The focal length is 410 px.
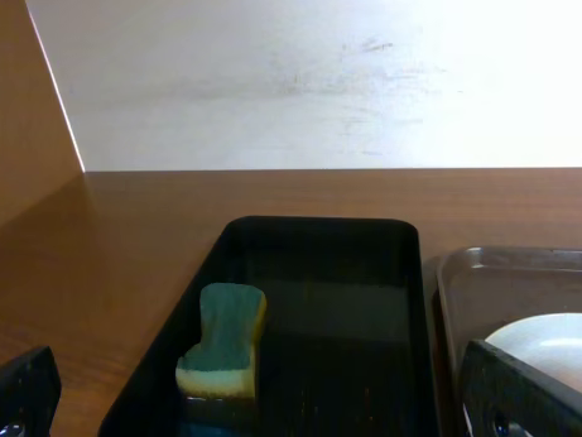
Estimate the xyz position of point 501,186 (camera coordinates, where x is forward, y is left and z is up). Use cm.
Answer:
(53.1, -26.3, 4.0)

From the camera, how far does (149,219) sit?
536mm

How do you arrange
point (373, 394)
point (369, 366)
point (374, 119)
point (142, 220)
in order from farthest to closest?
point (374, 119) > point (142, 220) > point (369, 366) > point (373, 394)

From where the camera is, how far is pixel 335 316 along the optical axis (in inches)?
13.84

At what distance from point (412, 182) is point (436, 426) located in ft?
1.252

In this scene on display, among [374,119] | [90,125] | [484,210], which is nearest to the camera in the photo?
[484,210]

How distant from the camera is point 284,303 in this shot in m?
0.369

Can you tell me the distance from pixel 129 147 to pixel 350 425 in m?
0.563

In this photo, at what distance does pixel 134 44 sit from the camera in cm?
58.0

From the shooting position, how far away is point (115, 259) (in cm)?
45.7

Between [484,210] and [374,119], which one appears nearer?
[484,210]

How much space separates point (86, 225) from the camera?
53.4 cm

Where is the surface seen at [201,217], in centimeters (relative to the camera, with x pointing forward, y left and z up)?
(52.8, 11.8, 0.1)

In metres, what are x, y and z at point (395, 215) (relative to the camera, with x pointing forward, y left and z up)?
(0.490, -0.121, 0.003)

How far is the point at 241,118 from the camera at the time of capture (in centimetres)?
60.6

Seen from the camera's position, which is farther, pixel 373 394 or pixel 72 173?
pixel 72 173

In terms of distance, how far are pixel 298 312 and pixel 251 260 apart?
0.306ft

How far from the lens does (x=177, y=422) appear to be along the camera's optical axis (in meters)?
0.272

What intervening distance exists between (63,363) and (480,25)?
0.568 m

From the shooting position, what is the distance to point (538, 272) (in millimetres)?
382

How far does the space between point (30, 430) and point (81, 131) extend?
68.5 centimetres

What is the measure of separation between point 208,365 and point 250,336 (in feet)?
0.124

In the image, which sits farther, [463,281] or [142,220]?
[142,220]
